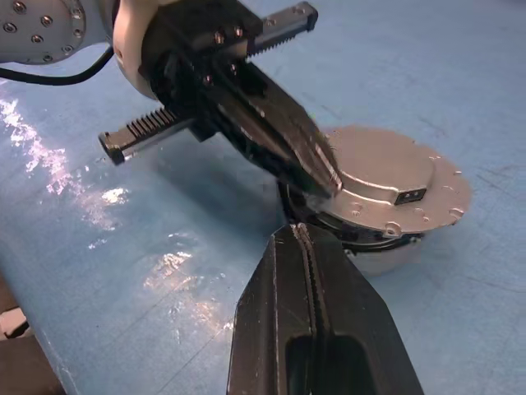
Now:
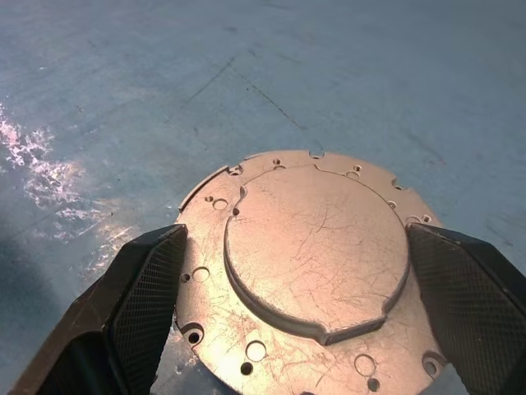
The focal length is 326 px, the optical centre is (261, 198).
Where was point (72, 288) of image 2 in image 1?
[201, 224]
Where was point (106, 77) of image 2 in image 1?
hidden
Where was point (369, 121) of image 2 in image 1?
[387, 110]
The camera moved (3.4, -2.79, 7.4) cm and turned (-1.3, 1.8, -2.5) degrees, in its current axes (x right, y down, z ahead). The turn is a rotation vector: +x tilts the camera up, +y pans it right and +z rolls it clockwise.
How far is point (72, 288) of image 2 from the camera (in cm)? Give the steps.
Same point in image 1: (201, 224)
Lens distortion: small
With the camera's turn undone = (201, 224) rotated by (1.3, -1.8, 2.5) degrees = (190, 214)
Parallax in x = 190 - 72 = 118 px
Pixels from centre = 190 - 261 = -71 px
Depth = (focal length * move right - pixels from centre * move ahead) / parallax = (326 * 3.4 - (-71) * 7.4) / 118 = (1108.4 - (-525.4)) / 118 = 1633.8 / 118 = 13.8 cm
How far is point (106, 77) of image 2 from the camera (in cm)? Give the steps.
Same point in image 1: hidden, so can't triangulate
Depth ~ 23.3 cm
